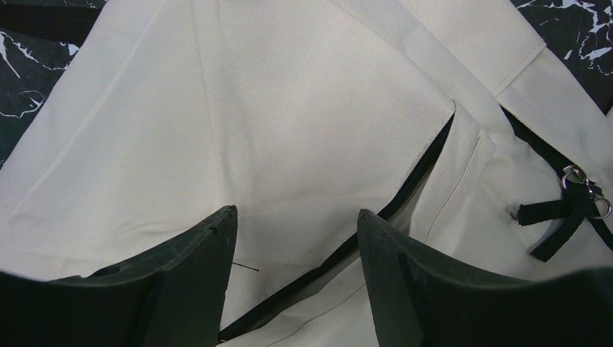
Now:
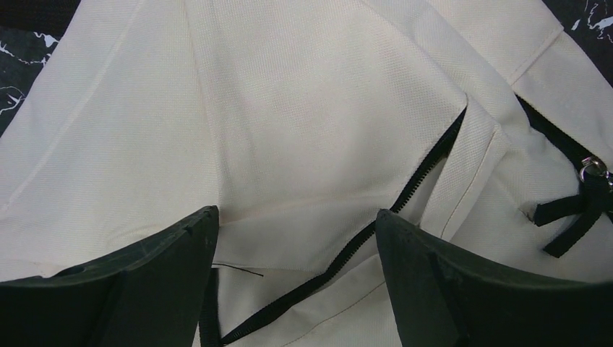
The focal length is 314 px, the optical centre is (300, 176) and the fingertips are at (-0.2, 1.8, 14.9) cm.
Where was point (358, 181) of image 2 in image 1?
[351, 182]
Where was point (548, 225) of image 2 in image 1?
[533, 227]
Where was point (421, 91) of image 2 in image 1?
[410, 100]
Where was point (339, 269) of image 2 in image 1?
[336, 264]
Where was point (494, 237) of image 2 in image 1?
[481, 236]
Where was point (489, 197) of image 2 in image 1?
[475, 198]
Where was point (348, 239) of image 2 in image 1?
[346, 236]
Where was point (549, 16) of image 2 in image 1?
[533, 34]
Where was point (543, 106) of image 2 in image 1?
[526, 117]
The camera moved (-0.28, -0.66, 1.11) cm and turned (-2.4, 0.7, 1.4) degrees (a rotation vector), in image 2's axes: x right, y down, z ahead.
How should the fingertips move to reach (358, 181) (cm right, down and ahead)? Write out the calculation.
Match in image 1: (351, 182)
Lens distortion: small
Without the rotation = (351, 182) rotated by (2.4, -0.7, -1.4) degrees = (347, 168)
Parallax in y = 168 − 181 = -13 px
Pixels from centre = 168 − 176 = -8 px
Depth = (focal length × move down − pixels from centre × move ahead) ÷ parallax = (314 × (-0.66) − (-8) × 1.11) ÷ (-13) = (-207.24 − (-8.88)) ÷ (-13) = -198.36 ÷ (-13) = 15.3 cm
Right of the camera = (x − centre x) × depth ÷ focal length = (358 − 300) × 15.3 ÷ 314 = 2.8 cm
Down from the camera = (y − centre y) × depth ÷ focal length = (181 − 176) × 15.3 ÷ 314 = 0.2 cm
From the fingertips = (right, down, depth) − fingertips = (2.8, 0.2, 15.3) − (-0.2, 1.8, 14.9) = (3.0, -1.6, 0.4) cm
If I closed now, would that point be between the fingertips? maybe
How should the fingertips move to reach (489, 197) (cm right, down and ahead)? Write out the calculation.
Match in image 1: (475, 198)
Lens distortion: small
Without the rotation = (475, 198) rotated by (2.4, -0.7, -1.4) degrees = (470, 181)
Parallax in x = 470 − 489 = -19 px
Pixels from centre = 470 − 300 = 170 px
Depth = (focal length × move right − pixels from centre × move ahead) ÷ parallax = (314 × (-0.28) − 170 × 1.11) ÷ (-19) = (-87.92 − 188.7) ÷ (-19) = -276.62 ÷ (-19) = 14.6 cm
Right of the camera = (x − centre x) × depth ÷ focal length = (489 − 300) × 14.6 ÷ 314 = 8.8 cm
Down from the camera = (y − centre y) × depth ÷ focal length = (197 − 176) × 14.6 ÷ 314 = 1.0 cm
From the fingertips = (right, down, depth) − fingertips = (8.8, 1.0, 14.6) − (-0.2, 1.8, 14.9) = (9.0, -0.8, -0.3) cm
If I closed now, would that point be between the fingertips? no
